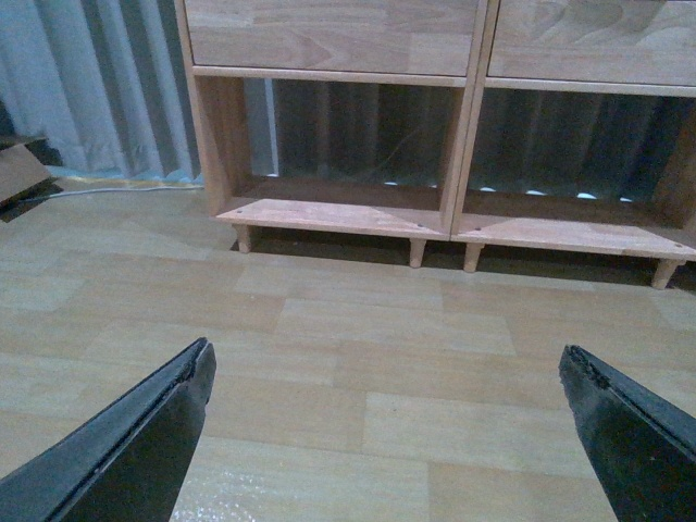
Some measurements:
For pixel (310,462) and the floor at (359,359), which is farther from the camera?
The floor at (359,359).

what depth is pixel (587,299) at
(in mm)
About 1001 millimetres from the camera.

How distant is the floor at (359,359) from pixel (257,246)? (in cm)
About 49.2 centimetres, straight-line.

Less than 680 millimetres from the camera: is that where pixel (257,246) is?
No.

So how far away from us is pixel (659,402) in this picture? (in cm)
Depth: 7.9 centimetres.

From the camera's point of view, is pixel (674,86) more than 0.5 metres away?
Yes.

